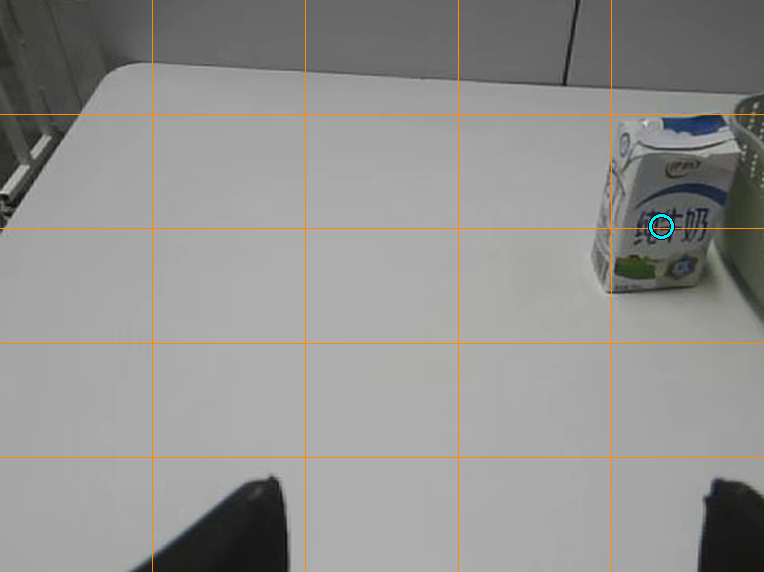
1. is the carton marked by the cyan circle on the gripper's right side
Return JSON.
{"estimate": true}
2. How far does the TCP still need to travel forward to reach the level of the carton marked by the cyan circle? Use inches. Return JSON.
{"estimate_in": 13.8}
